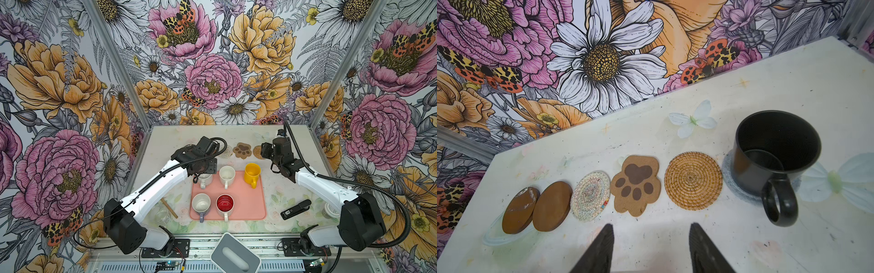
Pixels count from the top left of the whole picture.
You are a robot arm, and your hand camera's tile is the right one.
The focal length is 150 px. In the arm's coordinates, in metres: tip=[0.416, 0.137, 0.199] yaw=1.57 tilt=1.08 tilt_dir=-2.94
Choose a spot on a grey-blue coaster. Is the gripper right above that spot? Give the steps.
Grey-blue coaster: pixel (727, 171)
Spot straight below the gripper: (692, 243)
Gap right in the picture: about 0.079 m
Gap up in the picture: about 0.101 m
Picture right, in the arm's axes = (cos(yaw), sin(yaw)) = (cos(1.57), sin(1.57)) = (0.001, 1.000)
Picture up, in the arm's axes = (-sin(yaw), cos(yaw)) = (-1.000, 0.001)
Move = gap right * picture right + gap up * picture up = 0.079 * (0.001, 1.000) + 0.101 * (-1.000, 0.001) = (-0.101, 0.079) m
New position = tip + move = (0.416, 0.137) + (-0.101, 0.079) = (0.315, 0.216) m
Distance to move = sqrt((-0.101)^2 + 0.079^2) = 0.128 m
Lined up (within 0.02 m)? 0.128 >= 0.02, so no
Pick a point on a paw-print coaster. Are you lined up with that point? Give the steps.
Paw-print coaster: pixel (635, 186)
Spot straight below the gripper: (692, 243)
Gap right in the picture: about -0.100 m
Gap up in the picture: about 0.099 m
Picture right, in the arm's axes = (cos(yaw), sin(yaw)) = (cos(1.57), sin(1.57)) = (0.001, 1.000)
Picture up, in the arm's axes = (-sin(yaw), cos(yaw)) = (-1.000, 0.001)
Move = gap right * picture right + gap up * picture up = -0.100 * (0.001, 1.000) + 0.099 * (-1.000, 0.001) = (-0.099, -0.100) m
New position = tip + move = (0.416, 0.137) + (-0.099, -0.100) = (0.317, 0.037) m
Distance to move = sqrt((-0.099)^2 + (-0.100)^2) = 0.141 m
Lined up (within 0.02 m)? 0.141 >= 0.02, so no
